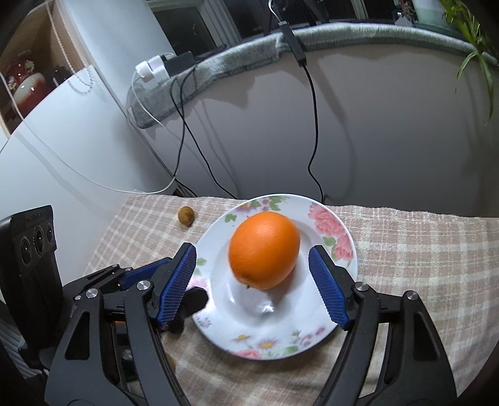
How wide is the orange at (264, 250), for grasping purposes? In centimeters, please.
6
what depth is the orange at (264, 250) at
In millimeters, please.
150
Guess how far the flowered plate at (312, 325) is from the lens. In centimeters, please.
13
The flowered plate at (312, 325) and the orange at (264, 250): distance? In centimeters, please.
8
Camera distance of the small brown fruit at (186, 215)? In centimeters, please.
29
